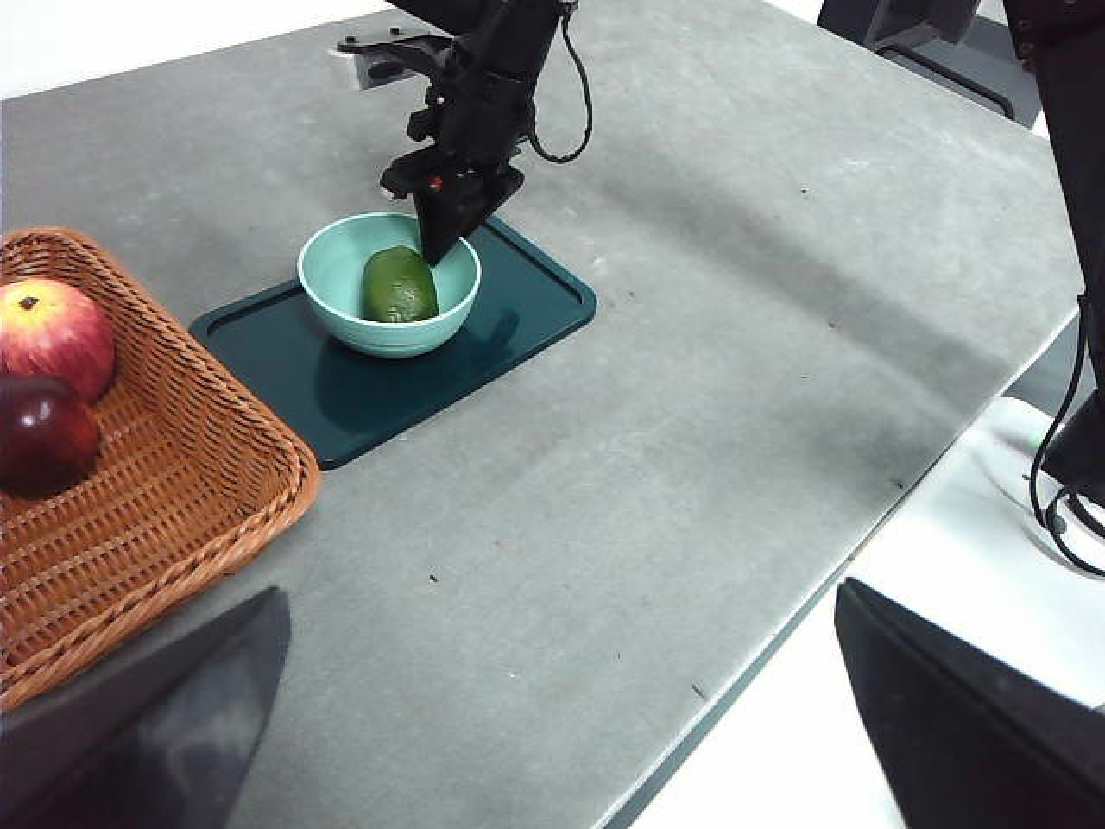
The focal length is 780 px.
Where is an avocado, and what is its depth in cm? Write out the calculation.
Pixel: (401, 285)
Endpoints: (363, 286), (434, 282)
Size in the image = sqrt((434 - 363)**2 + (286 - 282)**2) = 71 px
Actual size ~ 4.8 cm
Depth = focal length * actual size / size in the image = 780 * 4.8 / 71 = 52.7 cm
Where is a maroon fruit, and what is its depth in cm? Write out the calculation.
Pixel: (45, 432)
Endpoints: (50, 377), (50, 496)
Size in the image = 496 - 377 = 119 px
Actual size ~ 6.7 cm
Depth = focal length * actual size / size in the image = 780 * 6.7 / 119 = 43.9 cm
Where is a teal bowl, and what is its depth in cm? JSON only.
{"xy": [335, 259], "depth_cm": 55.1}
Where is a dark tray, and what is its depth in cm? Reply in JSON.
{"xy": [378, 389], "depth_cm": 53.4}
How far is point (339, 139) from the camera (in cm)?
73.8
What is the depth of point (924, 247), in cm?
73.9
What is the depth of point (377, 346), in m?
0.522
